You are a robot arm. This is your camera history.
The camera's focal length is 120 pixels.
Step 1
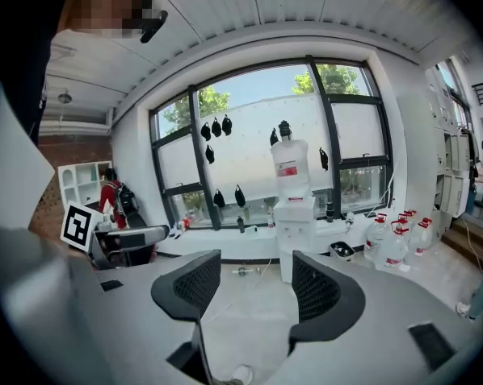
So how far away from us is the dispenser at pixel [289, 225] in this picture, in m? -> 0.87 metres
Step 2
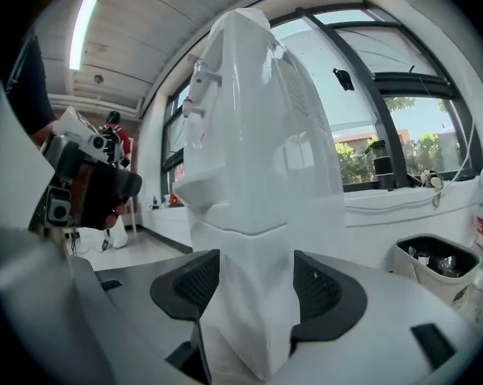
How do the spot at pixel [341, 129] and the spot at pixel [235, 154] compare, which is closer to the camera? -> the spot at pixel [235, 154]
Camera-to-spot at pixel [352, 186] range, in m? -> 0.51 metres
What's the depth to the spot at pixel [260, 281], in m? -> 0.08 metres
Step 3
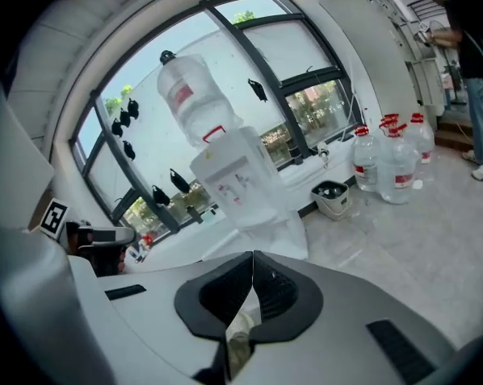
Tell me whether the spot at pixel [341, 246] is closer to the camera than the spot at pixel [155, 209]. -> yes
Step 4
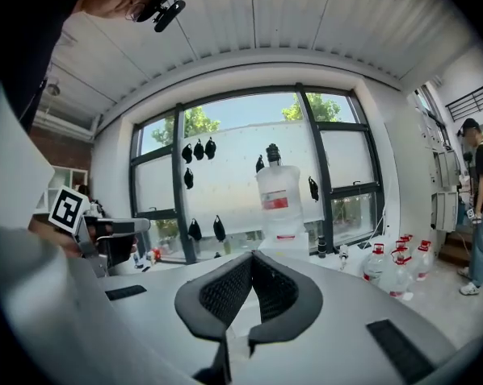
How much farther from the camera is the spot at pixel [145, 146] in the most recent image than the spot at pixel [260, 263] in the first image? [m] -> 0.22 metres
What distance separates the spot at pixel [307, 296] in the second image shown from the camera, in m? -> 0.06 metres
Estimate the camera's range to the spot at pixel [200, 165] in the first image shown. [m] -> 1.61 metres
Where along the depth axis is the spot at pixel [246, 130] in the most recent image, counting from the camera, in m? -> 1.38 metres
